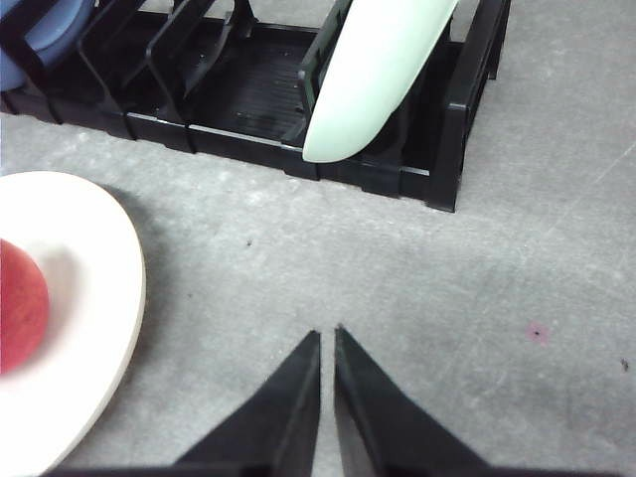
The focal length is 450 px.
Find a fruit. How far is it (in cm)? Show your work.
Position in the image: (20, 303)
Edges: (25, 251), (25, 361)
Size in pixels = 361 − 251 = 110 px
Actual size ≈ 5.7 cm
Depth = focal length × actual size / size in pixels = 450 × 5.7 / 110 = 23.3 cm
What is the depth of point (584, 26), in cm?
30.1
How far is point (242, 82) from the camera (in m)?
0.323
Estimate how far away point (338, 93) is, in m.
0.152
